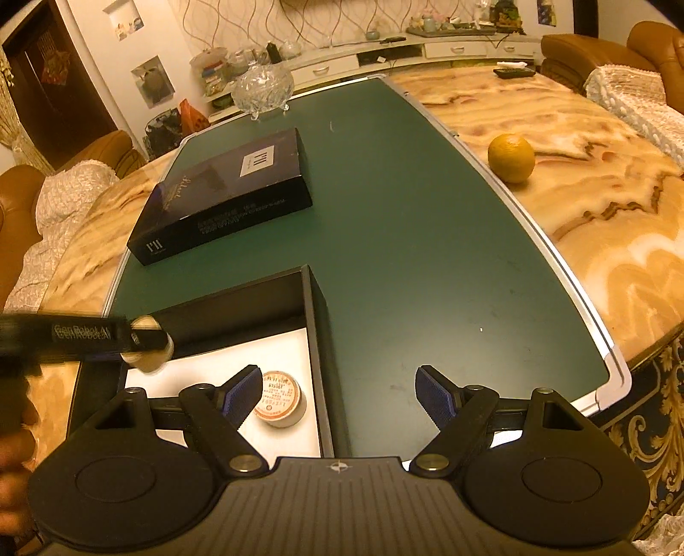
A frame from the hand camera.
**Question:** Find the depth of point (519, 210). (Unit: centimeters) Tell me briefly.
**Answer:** Approximately 31.1 cm.

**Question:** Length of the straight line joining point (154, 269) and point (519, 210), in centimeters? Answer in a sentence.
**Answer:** The distance is about 48.2 cm.

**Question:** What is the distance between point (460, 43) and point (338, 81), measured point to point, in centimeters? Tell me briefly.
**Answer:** ~87.7 cm

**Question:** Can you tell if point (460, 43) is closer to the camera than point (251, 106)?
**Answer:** no

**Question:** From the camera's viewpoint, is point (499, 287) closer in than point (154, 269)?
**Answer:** yes

